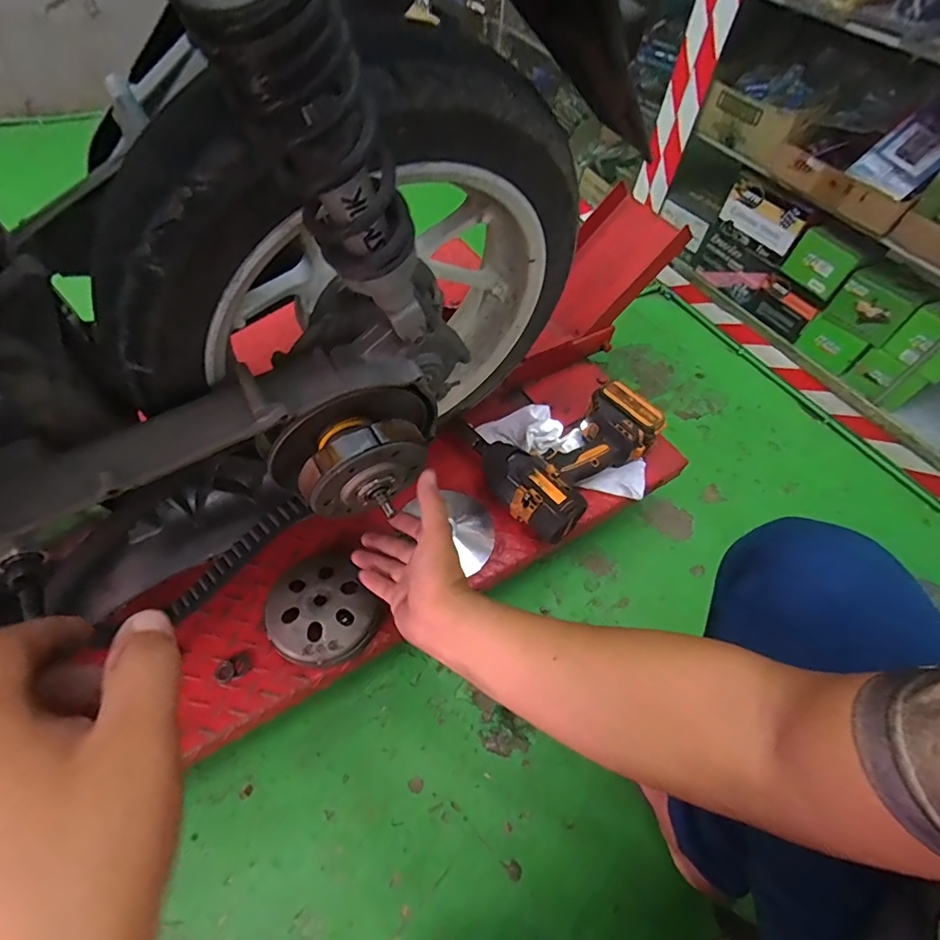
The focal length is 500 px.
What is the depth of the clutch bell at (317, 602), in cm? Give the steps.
Edge pixels: (274, 646), (362, 585)
Actual span ≈ 12.8 cm
Span in the image = √((362 - 274)² + (646 - 585)²) = 107 px
Distance = focal length × actual span / span in the image = 500 × 12.8 / 107 = 59.8 cm
